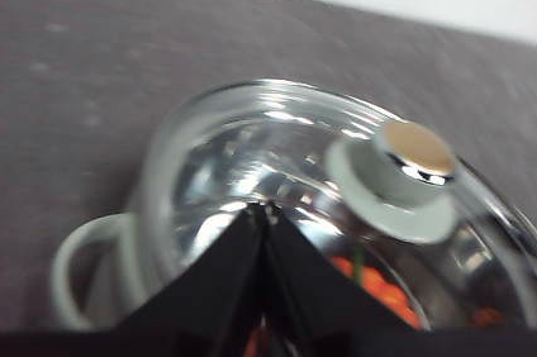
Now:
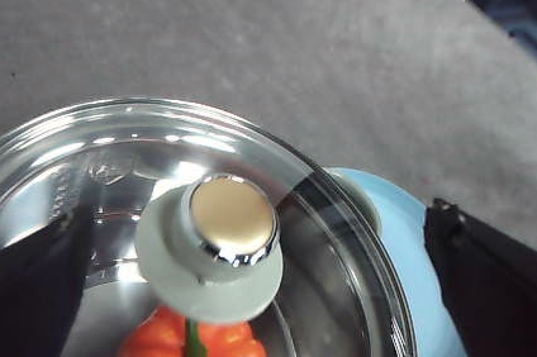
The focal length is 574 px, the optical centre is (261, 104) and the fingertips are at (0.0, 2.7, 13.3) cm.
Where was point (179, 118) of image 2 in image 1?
[353, 115]
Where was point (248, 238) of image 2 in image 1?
[430, 165]
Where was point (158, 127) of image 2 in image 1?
[336, 119]
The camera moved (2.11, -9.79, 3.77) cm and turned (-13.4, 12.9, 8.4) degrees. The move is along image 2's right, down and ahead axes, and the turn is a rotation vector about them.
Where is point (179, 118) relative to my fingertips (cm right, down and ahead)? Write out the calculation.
Same point in image 1: (353, 115)
Lens distortion: small
With the camera's turn undone = (353, 115) rotated by (13.4, -12.9, -8.4) degrees = (214, -25)
Disparity in y = -25 - 118 = -143 px
Pixels from centre = -25 - 104 = -129 px
Depth = (focal length * move down - pixels from centre * move ahead) / disparity = (574 * (-9.79) - (-129) * 3.77) / (-143) = (-5619.46 - (-486.33)) / (-143) = -5133.13 / (-143) = 35.9 cm
Right of the camera = (x - centre x) * depth / focal length = (179 - 261) * 35.9 / 574 = -5.1 cm
Down from the camera = (y - centre y) * depth / focal length = (118 - 104) * 35.9 / 574 = 0.9 cm
From the fingertips = (right, down, depth) - fingertips = (-5.1, 0.9, 35.9) - (0.0, 2.7, 13.3) = (-5.1, -1.8, 22.6) cm
Is that point where the fingertips would close? no
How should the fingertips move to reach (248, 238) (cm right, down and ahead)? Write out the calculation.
Same point in image 1: (430, 165)
Lens distortion: small
With the camera's turn undone = (430, 165) rotated by (13.4, -12.9, -8.4) degrees = (294, 15)
Disparity in y = 15 - 238 = -223 px
Pixels from centre = 15 - 104 = -89 px
Depth = (focal length * move down - pixels from centre * move ahead) / disparity = (574 * (-9.79) - (-89) * 3.77) / (-223) = (-5619.46 - (-335.53)) / (-223) = -5283.93 / (-223) = 23.7 cm
Right of the camera = (x - centre x) * depth / focal length = (248 - 261) * 23.7 / 574 = -0.5 cm
Down from the camera = (y - centre y) * depth / focal length = (238 - 104) * 23.7 / 574 = 5.5 cm
From the fingertips = (right, down, depth) - fingertips = (-0.5, 5.5, 23.7) - (0.0, 2.7, 13.3) = (-0.5, 2.8, 10.4) cm
Is that point where the fingertips would close? no
